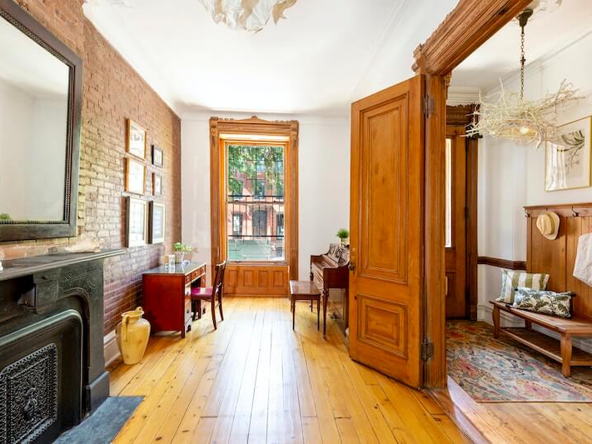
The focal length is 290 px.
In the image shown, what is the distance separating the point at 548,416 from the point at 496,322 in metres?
1.58

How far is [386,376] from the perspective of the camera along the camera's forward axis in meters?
2.68

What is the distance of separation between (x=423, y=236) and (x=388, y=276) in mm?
478

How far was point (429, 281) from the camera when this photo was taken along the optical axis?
2.41m

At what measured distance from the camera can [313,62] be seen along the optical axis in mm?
3708

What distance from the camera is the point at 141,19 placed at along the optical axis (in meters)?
2.91

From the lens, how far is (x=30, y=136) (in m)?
1.91

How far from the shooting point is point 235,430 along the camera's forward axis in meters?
2.00

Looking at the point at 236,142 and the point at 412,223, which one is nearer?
the point at 412,223

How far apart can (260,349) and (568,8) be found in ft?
14.6

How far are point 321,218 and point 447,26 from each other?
3.81 metres

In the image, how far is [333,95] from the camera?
186 inches

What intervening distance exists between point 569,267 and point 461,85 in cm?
268

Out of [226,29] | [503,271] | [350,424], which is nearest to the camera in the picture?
[350,424]

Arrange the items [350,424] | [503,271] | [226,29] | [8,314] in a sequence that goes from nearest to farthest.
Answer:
[8,314] < [350,424] < [226,29] < [503,271]

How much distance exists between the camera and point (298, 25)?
2.98 metres

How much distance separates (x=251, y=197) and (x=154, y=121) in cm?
216

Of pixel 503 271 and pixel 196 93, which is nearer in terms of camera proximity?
pixel 503 271

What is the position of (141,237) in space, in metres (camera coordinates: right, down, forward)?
(-1.97, 0.20, 3.70)

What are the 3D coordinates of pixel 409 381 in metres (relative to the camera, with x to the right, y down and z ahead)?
(0.96, 1.35, 2.48)

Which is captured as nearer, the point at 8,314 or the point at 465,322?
the point at 8,314

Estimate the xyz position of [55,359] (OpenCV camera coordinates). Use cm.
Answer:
(-162, 93, 195)

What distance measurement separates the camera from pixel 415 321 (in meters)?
2.43
